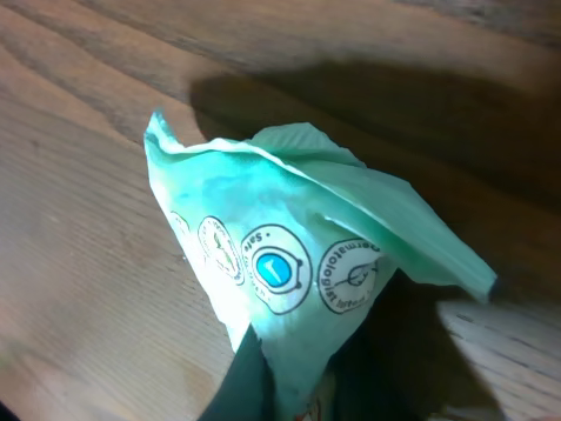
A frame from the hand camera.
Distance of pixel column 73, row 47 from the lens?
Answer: 4.7 inches
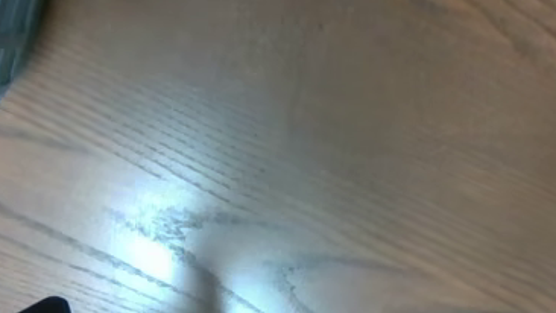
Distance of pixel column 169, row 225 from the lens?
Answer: 14.4 inches
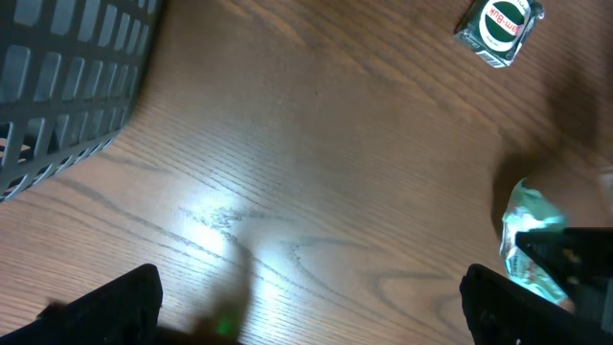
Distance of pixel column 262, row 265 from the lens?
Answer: 14.9 inches
